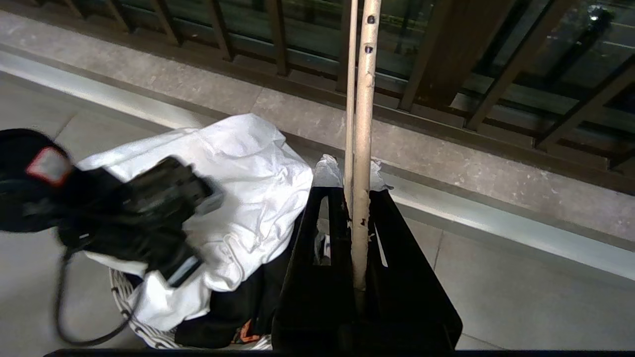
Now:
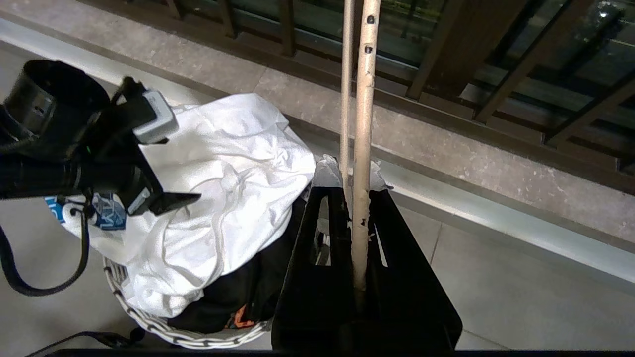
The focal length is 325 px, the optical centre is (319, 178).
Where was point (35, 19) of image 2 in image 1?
[42, 53]
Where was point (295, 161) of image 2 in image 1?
[295, 177]
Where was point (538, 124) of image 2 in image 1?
[528, 129]
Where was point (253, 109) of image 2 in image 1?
[251, 129]
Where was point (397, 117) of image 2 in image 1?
[391, 129]
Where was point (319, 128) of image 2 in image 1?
[316, 143]
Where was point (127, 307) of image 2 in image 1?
[135, 327]
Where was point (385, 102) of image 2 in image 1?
[379, 115]
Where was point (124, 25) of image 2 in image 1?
[125, 53]
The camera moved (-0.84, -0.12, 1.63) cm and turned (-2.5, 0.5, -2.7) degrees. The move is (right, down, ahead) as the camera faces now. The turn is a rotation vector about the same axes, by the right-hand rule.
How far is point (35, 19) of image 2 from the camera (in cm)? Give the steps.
Same point in image 1: (42, 53)
Lens distortion: small
Corrected for the turn = (42, 53) rotated by (2.5, -0.5, 2.7) degrees = (38, 22)
Disparity in x = 38 − 35 = 3 px, too small to triangulate
Depth by eye ≈ 74.6 cm
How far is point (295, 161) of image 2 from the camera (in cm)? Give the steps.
Same point in image 1: (295, 177)
Lens distortion: small
Corrected for the turn = (295, 177) rotated by (2.5, -0.5, 2.7) degrees = (293, 162)
Disparity in x = 293 − 295 = -2 px, too small to triangulate
Depth by eye ≈ 52.3 cm
